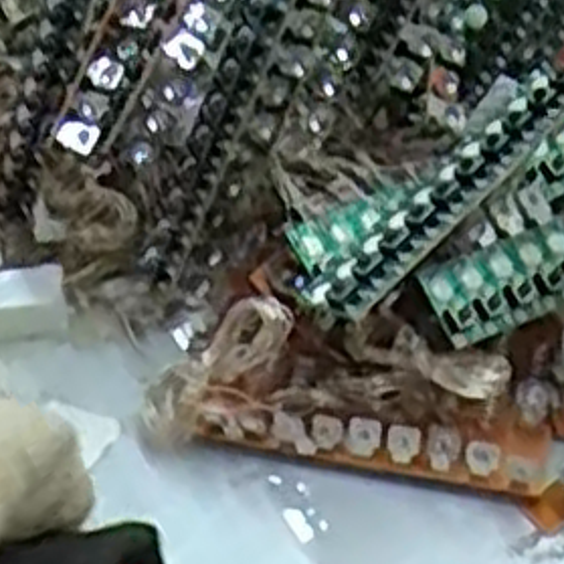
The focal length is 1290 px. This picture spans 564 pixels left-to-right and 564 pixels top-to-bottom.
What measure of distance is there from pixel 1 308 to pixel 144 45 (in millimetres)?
88

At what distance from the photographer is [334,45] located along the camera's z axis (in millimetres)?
337

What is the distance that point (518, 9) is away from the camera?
0.359 metres

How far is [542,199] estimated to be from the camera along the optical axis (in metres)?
0.351

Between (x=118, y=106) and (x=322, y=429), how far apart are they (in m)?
0.103

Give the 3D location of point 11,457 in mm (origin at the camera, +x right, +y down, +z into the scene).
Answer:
(-42, 27, 198)

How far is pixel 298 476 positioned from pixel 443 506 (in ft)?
0.120

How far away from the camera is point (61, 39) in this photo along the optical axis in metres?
0.361

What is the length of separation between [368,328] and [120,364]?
7.3 centimetres

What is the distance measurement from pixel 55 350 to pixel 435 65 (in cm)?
13.3

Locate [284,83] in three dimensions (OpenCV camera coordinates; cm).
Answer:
(0.0, -5.2, 33.9)

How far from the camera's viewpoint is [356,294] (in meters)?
0.300

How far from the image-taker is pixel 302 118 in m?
0.345

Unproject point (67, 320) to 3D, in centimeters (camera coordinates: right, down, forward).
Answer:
(-6.3, 1.1, 37.8)

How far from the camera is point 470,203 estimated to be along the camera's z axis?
1.034 feet

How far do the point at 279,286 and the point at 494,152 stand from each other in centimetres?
6.6

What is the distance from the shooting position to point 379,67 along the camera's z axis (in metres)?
0.342

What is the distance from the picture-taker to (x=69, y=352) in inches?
14.68
